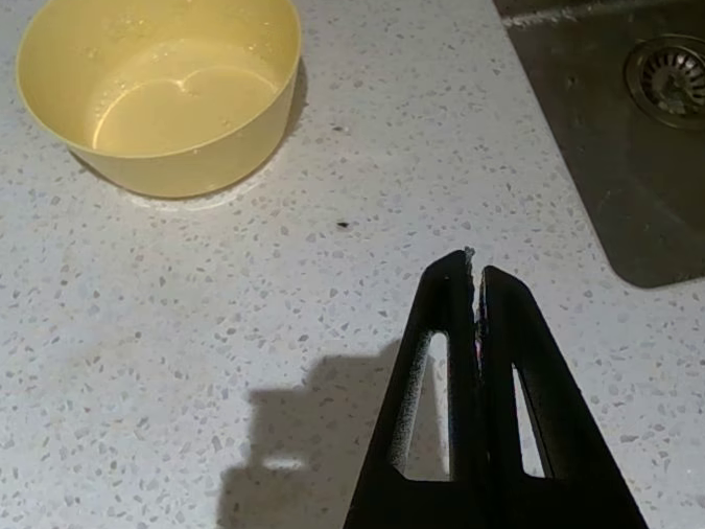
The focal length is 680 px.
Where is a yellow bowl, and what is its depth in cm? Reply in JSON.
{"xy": [160, 68], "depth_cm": 35.7}
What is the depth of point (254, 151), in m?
0.31
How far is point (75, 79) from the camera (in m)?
0.34
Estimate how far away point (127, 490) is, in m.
0.25
